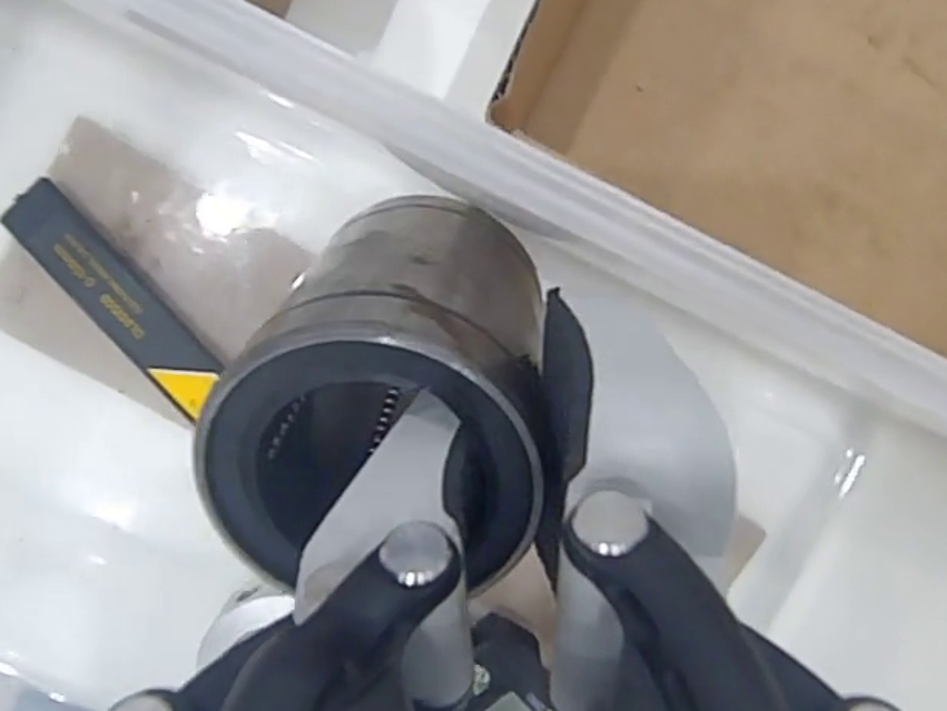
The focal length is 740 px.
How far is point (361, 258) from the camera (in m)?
0.12
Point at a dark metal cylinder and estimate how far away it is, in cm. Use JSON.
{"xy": [424, 293], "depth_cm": 10.8}
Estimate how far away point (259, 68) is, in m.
0.10
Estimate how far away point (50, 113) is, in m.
0.18
